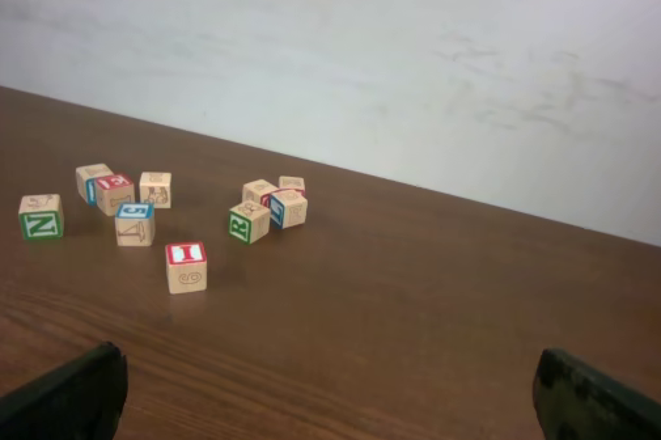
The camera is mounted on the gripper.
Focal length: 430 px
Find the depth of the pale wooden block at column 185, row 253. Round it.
35 centimetres
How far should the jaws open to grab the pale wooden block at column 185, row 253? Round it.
3 centimetres
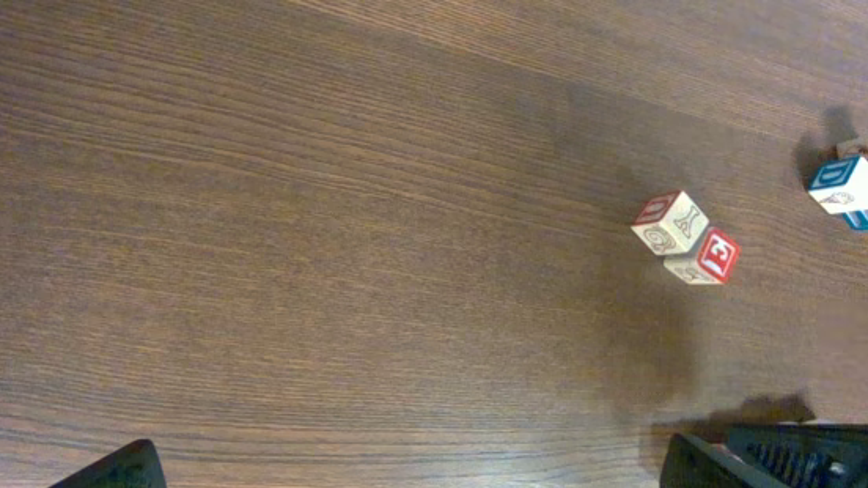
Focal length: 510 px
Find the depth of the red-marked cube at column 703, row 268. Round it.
35 centimetres
